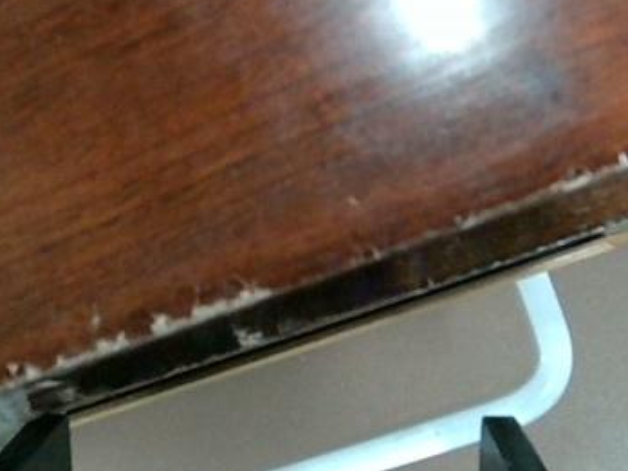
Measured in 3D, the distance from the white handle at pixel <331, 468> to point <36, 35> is 24.3 centimeters.
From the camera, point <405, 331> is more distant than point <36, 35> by 19.1 centimeters.
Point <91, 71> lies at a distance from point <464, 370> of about 23.2 centimeters.
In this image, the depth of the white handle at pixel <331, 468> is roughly 31.6 centimeters.
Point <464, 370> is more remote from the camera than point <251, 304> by 19.5 centimeters.
